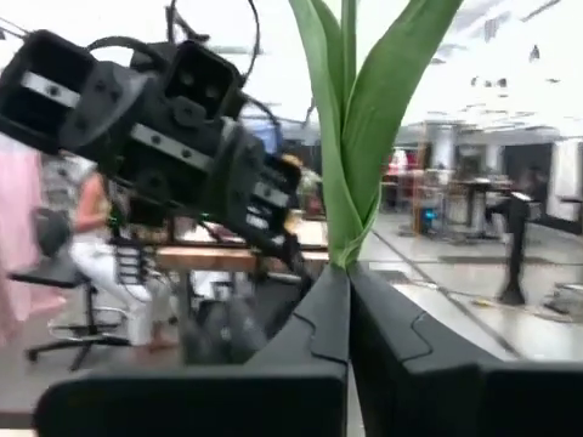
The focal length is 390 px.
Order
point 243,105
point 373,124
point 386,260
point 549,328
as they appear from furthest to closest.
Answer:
point 386,260 → point 549,328 → point 243,105 → point 373,124

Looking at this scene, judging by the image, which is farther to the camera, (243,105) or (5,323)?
(5,323)

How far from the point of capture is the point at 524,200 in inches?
131.00

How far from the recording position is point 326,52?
4.36 inches

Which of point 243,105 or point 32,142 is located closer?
point 32,142

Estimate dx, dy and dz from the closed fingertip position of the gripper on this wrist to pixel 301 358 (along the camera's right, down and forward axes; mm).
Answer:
(-11, 3, -50)

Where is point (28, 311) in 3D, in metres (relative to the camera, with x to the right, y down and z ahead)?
(-1.938, 0.685, 2.928)

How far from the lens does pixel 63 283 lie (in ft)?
6.775

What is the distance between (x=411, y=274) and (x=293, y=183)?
4.055 meters

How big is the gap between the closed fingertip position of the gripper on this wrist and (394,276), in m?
4.165

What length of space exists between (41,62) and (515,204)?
3784mm

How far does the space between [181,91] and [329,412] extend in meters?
0.271

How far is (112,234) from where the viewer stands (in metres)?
1.825

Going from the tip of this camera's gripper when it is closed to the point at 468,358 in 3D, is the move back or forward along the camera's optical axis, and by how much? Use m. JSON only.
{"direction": "back", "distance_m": 0.051}

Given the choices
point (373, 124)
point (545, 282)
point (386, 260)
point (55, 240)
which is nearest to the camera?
point (373, 124)

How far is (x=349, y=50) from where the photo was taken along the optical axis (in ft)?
0.361

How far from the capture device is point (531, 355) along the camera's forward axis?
2.502m

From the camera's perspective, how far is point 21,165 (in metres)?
3.018

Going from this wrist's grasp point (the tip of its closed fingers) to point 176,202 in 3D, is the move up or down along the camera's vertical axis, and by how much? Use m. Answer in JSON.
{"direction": "up", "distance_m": 0.029}

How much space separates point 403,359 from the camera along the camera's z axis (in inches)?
2.36

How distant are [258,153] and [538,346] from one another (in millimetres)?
3044

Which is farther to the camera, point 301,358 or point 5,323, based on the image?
point 5,323

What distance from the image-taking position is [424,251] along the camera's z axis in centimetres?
498.8

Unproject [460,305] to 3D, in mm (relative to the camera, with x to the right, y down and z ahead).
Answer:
(1446, 740, 3329)

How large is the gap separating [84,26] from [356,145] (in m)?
4.718

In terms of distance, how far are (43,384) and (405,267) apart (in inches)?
135.94

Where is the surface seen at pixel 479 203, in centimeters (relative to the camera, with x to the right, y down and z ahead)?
(248.4, -20.2, 515.3)
